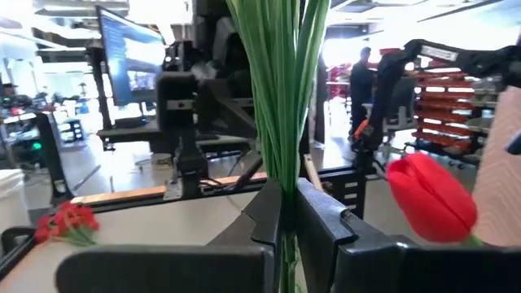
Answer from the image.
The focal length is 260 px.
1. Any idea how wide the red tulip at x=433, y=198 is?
1.1 in
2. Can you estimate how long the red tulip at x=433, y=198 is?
1.8 in
